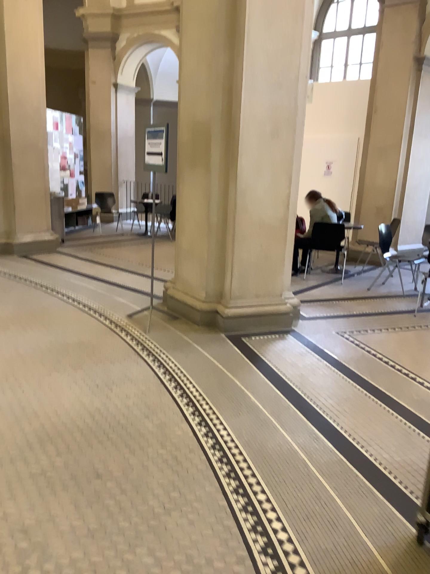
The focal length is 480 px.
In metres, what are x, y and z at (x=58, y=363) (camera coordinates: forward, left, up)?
(3.61, 1.19, -0.59)

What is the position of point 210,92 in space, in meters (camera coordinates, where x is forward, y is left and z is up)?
(4.23, 0.05, 1.71)

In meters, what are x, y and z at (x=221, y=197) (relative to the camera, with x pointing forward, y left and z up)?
(4.38, -0.05, 0.80)

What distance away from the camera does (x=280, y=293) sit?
14.9ft

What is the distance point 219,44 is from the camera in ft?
13.4

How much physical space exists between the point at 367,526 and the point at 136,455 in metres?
1.18

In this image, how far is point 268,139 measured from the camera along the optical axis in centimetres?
414

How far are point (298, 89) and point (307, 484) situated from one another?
3253 millimetres

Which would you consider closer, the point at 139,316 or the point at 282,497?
the point at 282,497

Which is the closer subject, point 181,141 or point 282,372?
point 282,372

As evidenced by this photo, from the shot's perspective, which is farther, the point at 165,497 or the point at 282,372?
the point at 282,372

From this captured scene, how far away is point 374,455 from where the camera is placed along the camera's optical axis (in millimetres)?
2605

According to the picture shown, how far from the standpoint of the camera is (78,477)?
7.64ft

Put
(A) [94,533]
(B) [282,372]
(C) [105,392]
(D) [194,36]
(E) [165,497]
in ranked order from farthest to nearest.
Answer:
(D) [194,36], (B) [282,372], (C) [105,392], (E) [165,497], (A) [94,533]

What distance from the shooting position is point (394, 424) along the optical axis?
2.94 meters

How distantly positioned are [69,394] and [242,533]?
5.21 feet

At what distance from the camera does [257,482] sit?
7.70ft

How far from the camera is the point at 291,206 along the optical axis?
462 cm

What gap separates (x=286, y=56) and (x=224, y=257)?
1.81 m

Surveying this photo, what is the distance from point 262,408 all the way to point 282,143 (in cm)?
238

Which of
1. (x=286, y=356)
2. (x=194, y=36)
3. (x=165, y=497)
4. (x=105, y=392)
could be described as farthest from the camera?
(x=194, y=36)

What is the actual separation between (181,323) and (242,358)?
96cm

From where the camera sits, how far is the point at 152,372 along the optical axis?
3547 millimetres
